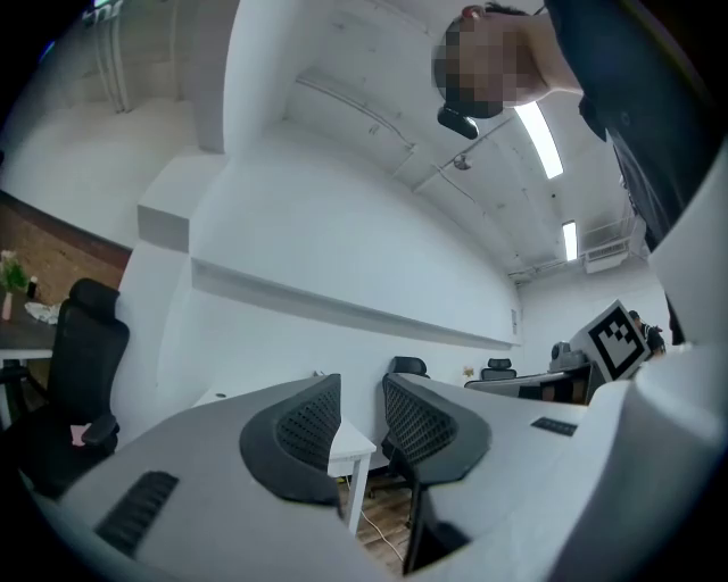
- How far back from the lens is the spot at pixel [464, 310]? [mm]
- About 2036 millimetres from the camera.
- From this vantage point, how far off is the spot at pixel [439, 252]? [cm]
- That's 199.3 centimetres.
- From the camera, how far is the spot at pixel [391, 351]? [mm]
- The spot at pixel [391, 351] sits about 1497 millimetres away.
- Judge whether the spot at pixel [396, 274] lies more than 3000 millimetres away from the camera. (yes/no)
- No
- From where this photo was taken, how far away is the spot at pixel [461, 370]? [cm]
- The spot at pixel [461, 370] sits about 201.9 centimetres away.
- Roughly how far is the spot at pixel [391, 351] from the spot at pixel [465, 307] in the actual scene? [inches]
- Roughly 50.0 inches.
